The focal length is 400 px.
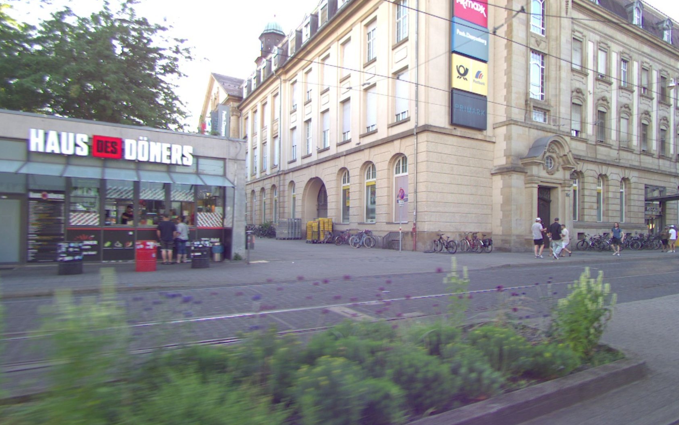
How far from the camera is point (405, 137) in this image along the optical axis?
24.0 meters

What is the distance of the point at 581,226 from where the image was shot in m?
28.5

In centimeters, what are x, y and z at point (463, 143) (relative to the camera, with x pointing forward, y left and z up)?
(2408, -747, 402)

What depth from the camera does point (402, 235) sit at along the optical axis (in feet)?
78.7

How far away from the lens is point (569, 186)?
89.0 feet

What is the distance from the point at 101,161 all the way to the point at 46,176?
1.64m

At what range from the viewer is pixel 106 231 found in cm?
1391

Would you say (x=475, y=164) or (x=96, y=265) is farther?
(x=475, y=164)

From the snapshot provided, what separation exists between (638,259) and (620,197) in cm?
1944

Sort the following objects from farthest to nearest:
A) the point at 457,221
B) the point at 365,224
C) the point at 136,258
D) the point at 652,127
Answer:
1. the point at 652,127
2. the point at 365,224
3. the point at 457,221
4. the point at 136,258

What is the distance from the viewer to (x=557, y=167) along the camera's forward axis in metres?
25.8

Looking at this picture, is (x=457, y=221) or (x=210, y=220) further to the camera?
(x=457, y=221)

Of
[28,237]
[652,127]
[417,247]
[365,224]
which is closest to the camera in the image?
[28,237]

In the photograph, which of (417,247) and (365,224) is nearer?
(417,247)

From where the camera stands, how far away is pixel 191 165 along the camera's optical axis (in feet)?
50.4

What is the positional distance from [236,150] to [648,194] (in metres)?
35.8

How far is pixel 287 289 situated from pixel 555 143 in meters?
23.6

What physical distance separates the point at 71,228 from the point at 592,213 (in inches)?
1276

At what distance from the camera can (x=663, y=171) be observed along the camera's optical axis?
117 ft

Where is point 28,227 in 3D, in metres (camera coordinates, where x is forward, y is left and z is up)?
(12.81, 9.88, -0.48)

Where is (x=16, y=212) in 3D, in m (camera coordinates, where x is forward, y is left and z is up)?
(12.68, 10.14, -0.02)

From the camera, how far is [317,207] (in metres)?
38.5

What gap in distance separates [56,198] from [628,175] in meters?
38.4
